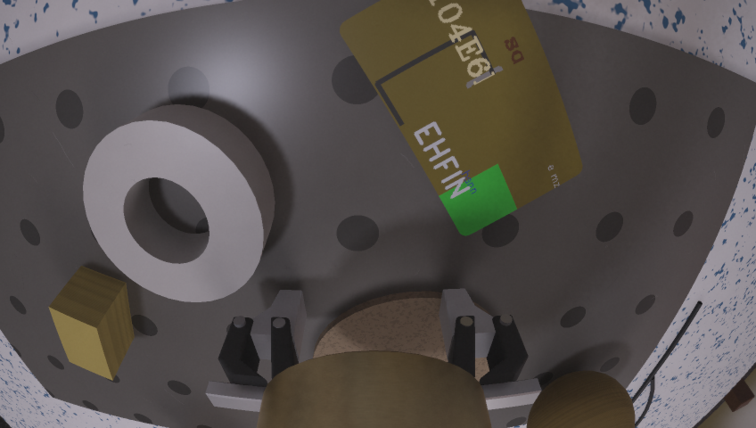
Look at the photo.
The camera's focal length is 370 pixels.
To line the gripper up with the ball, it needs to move 10.8 cm to the right.
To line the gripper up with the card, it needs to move 3.1 cm to the right.
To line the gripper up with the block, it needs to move 11.4 cm to the left.
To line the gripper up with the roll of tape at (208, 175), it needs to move 4.7 cm to the left.
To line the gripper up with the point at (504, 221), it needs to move 5.0 cm to the right.
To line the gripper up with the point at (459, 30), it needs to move 2.6 cm to the right.
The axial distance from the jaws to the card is 0.7 cm.
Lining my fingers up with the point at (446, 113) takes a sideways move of 2.4 cm to the right.
